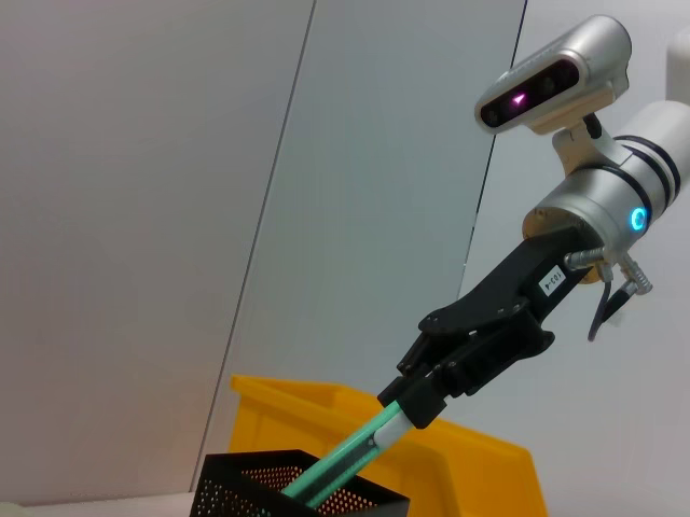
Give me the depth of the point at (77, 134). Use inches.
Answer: Estimated at 18.2 in.
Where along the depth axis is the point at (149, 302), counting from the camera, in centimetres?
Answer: 52.6 cm.
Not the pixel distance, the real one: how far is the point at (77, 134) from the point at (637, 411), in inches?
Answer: About 26.6 in apart.
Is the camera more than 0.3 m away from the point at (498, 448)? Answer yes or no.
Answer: Yes
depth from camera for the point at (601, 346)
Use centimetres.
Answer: Its depth is about 81.3 cm.
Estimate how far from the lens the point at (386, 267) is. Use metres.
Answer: Roughly 0.775 m.
